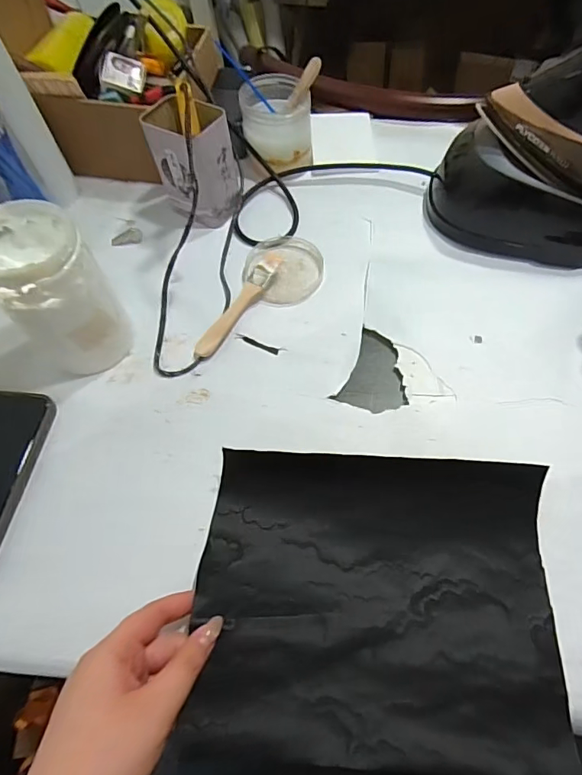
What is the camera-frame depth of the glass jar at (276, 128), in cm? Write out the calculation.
Edge pixels: (278, 73), (278, 174)
True span across the view ≈ 12.4 cm
Apparent span = 174 − 73 = 101 px
Focal length ≈ 480 px
Depth = focal length × true span / apparent span = 480 × 12.4 / 101 = 58.9 cm
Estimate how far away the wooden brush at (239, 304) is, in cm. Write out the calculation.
Edge pixels: (277, 257), (198, 360)
True span across the view ≈ 13.4 cm
Apparent span = √((277 − 198)² + (360 − 257)²) = 130 px
Depth = focal length × true span / apparent span = 480 × 13.4 / 130 = 49.5 cm
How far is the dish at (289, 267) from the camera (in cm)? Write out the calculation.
Edge pixels: (243, 271), (324, 271)
True span across the view ≈ 9.0 cm
Apparent span = 324 − 243 = 81 px
Depth = focal length × true span / apparent span = 480 × 9.0 / 81 = 53.3 cm
